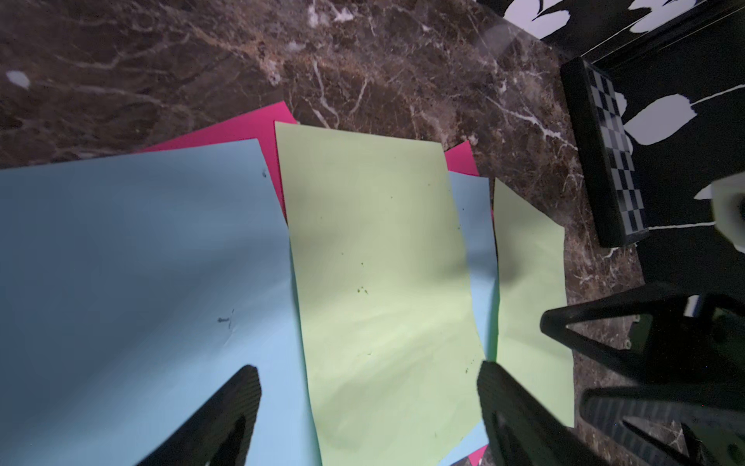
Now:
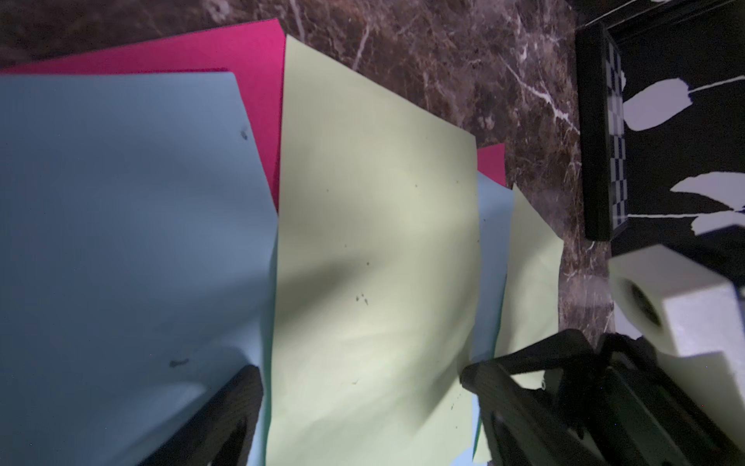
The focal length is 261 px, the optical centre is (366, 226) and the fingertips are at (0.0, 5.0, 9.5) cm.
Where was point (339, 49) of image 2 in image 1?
[346, 95]
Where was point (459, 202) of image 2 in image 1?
[435, 201]
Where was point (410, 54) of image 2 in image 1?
[398, 94]
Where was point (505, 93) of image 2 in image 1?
[486, 117]
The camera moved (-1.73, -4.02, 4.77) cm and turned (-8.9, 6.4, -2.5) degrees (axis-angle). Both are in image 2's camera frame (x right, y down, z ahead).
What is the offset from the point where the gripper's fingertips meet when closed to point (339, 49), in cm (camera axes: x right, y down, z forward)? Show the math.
In image 1: (346, 95)
Lens distortion: small
Corrected for the turn = (346, 95) rotated by (8.9, -6.4, 2.5) degrees = (320, 35)
Disparity in x = 320 - 339 = -19 px
Pixels from centre = 320 - 366 = -46 px
Depth = (focal length * move right - pixels from centre * move ahead) / disparity = (261 * (-1.73) - (-46) * 4.77) / (-19) = (-451.53 - (-219.42)) / (-19) = -232.11 / (-19) = 12.2 cm
Right of the camera: about -1.2 cm
Down from the camera: about -7.7 cm
From the fingertips = (right, down, depth) - fingertips = (-1.2, -7.7, 12.2) - (0.0, 5.0, 9.5) = (-1.2, -12.7, 2.7) cm
Between the fingers? no
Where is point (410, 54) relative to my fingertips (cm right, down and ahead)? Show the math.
In image 1: (398, 94)
Lens distortion: small
Corrected for the turn = (398, 94) rotated by (8.9, -6.4, 2.5) degrees = (377, 41)
Disparity in x = 377 - 410 = -33 px
Pixels from centre = 377 - 366 = 11 px
Depth = (focal length * move right - pixels from centre * move ahead) / disparity = (261 * (-1.73) - 11 * 4.77) / (-33) = (-451.53 - 52.47) / (-33) = -504 / (-33) = 15.3 cm
Right of the camera: about 2.6 cm
Down from the camera: about -9.4 cm
From the fingertips = (right, down, depth) - fingertips = (2.6, -9.4, 15.3) - (0.0, 5.0, 9.5) = (2.6, -14.4, 5.8) cm
Between the fingers? no
